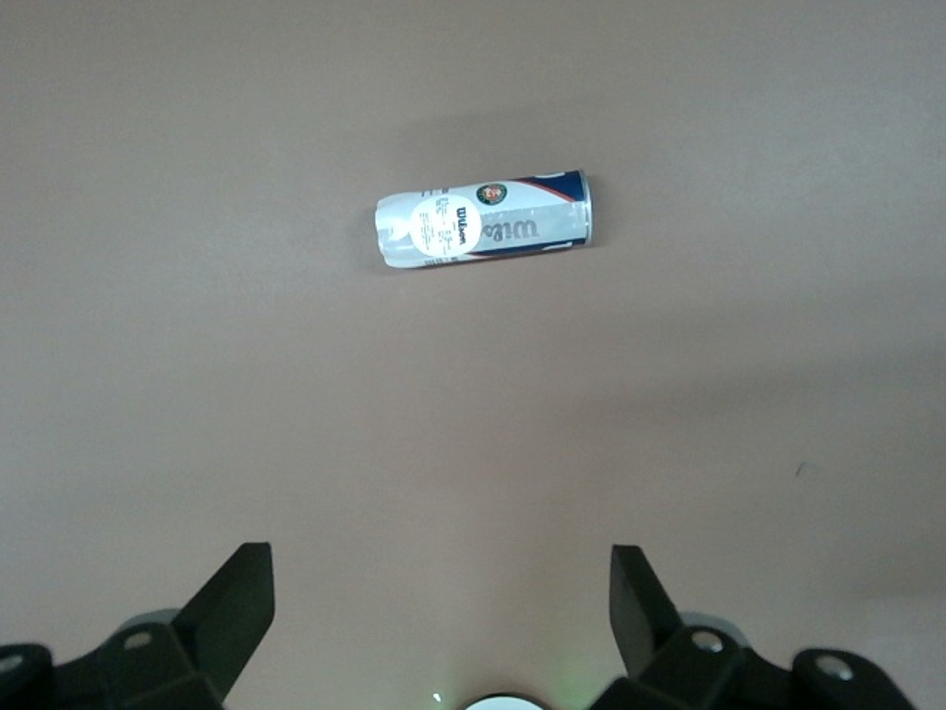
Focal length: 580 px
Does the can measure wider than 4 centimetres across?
yes
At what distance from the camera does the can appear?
55.5 centimetres
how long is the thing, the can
21.0 centimetres
